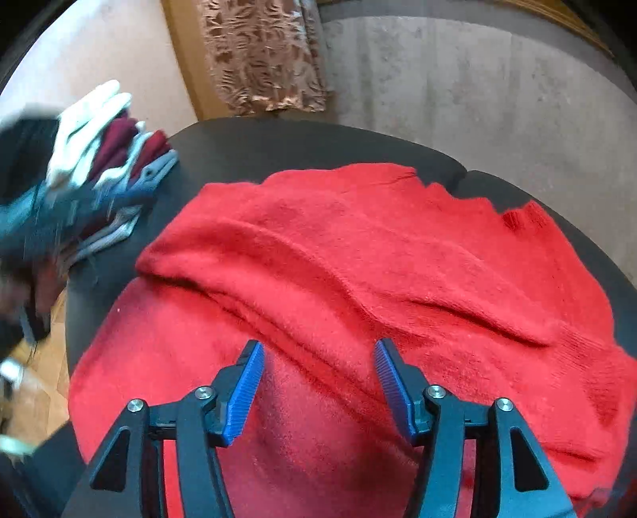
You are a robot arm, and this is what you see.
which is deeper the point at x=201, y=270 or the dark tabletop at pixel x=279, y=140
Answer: dark tabletop at pixel x=279, y=140
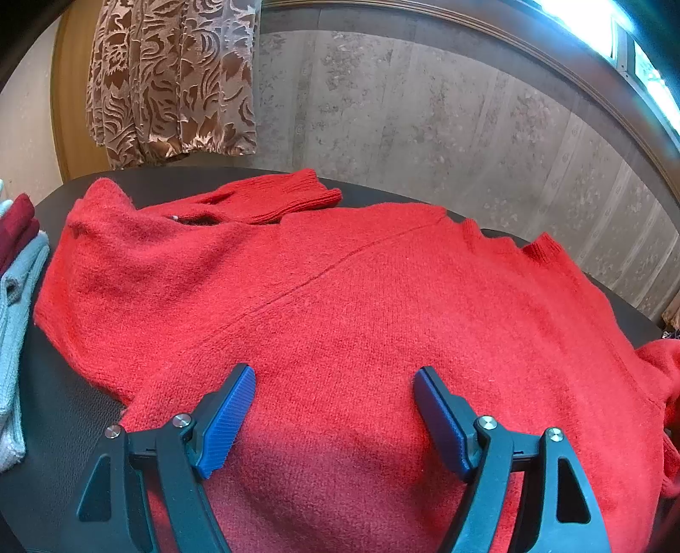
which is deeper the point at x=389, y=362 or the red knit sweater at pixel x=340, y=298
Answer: red knit sweater at pixel x=340, y=298
